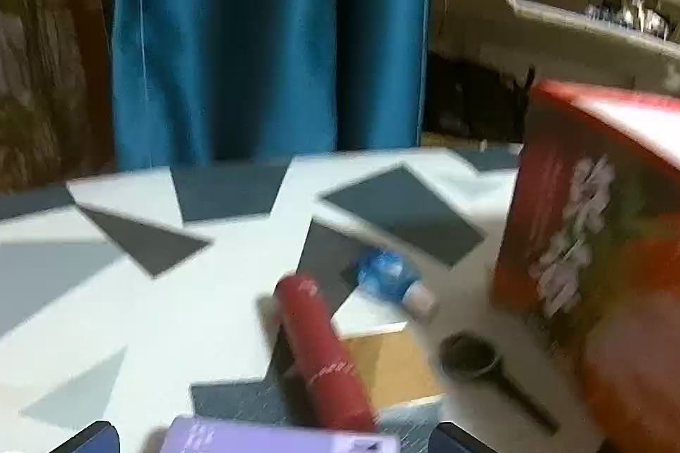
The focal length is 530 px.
Which way should the gripper drift, left or right, to steer clear of the red box at (674, 246)?
(A) left (B) right
A
Suppose I mirror this picture across its horizontal axis. Would the red box at (674, 246) then appear on the left or right?
(A) right (B) left
A
